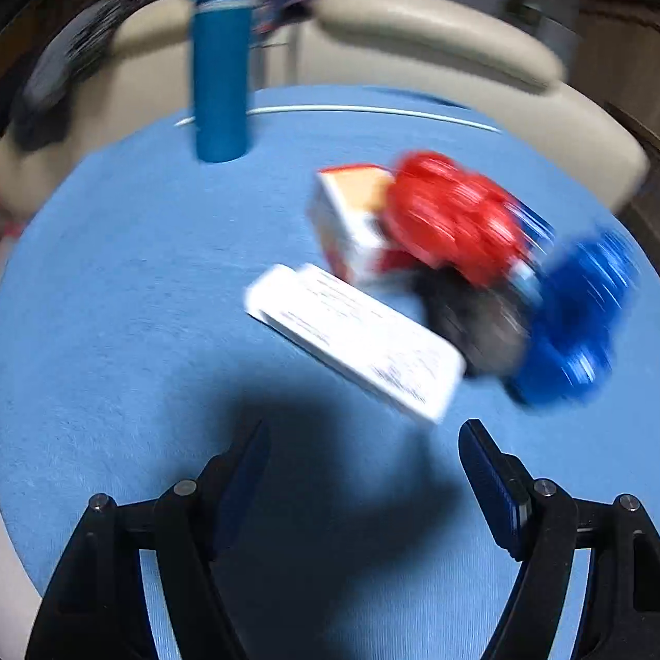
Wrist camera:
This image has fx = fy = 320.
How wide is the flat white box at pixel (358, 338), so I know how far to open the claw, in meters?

approximately 0.045m

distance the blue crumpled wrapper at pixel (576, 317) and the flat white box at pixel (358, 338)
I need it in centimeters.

approximately 11.6cm

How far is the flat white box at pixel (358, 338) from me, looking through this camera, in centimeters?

approximately 16.2cm

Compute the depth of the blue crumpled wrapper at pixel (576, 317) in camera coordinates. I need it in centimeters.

approximately 14.0cm

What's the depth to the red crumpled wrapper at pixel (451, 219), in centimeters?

approximately 13.6cm

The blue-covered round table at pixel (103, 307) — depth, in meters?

approximately 0.158m

